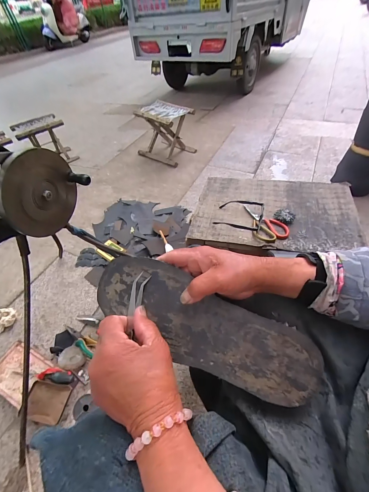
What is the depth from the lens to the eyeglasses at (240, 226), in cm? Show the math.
Opposite edges: (219, 207), (263, 216)
Actual size across the line of sight ≈ 14.4 cm
Apparent size = √((263 − 219)² + (216 − 207)²) = 45 px
Focal length ≈ 230 px
Distance from the camera = focal length × actual size / apparent size = 230 × 14.4 / 45 = 73.6 cm
